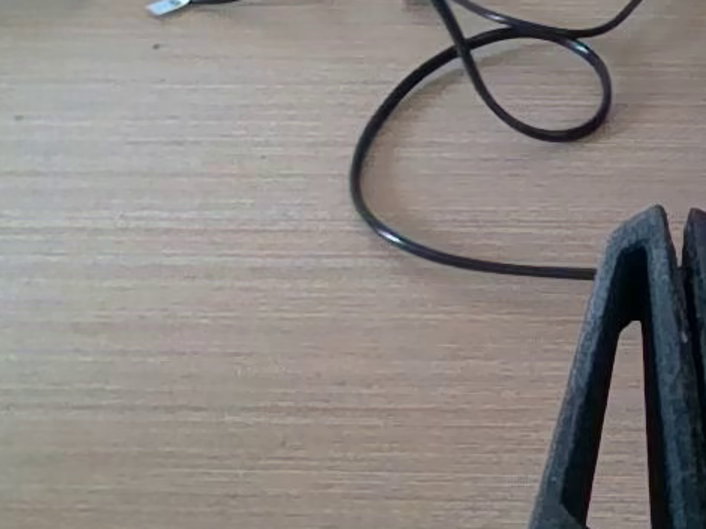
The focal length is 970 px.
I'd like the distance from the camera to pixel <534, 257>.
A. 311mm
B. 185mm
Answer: A
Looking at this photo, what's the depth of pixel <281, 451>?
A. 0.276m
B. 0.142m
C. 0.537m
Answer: A
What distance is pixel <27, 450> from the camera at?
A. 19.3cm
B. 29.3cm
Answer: B
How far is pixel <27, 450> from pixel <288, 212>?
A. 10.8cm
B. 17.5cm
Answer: A
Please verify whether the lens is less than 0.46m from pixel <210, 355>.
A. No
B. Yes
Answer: B
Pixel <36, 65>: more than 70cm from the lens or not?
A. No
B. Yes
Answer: A
